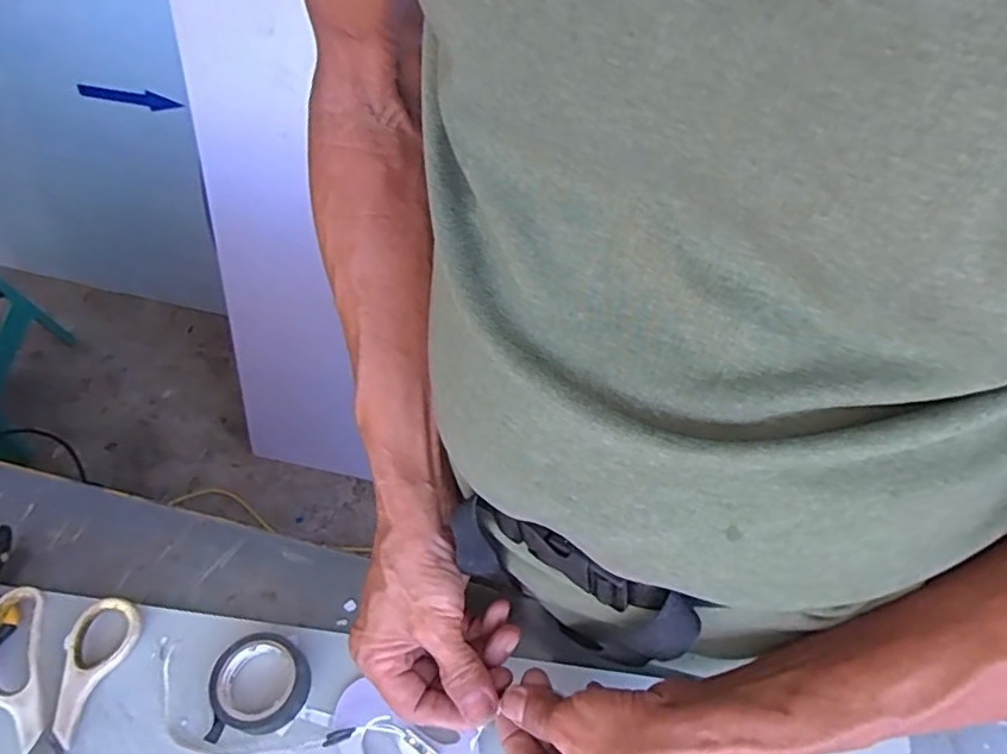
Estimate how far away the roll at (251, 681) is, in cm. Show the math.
Opposite edges: (257, 632), (257, 735)
Real size ≈ 6.5 cm
Size in pixels = 735 − 632 = 103 px
Focal length ≈ 680 px
Distance = focal length × real size / size in pixels = 680 × 6.5 / 103 = 42.9 cm
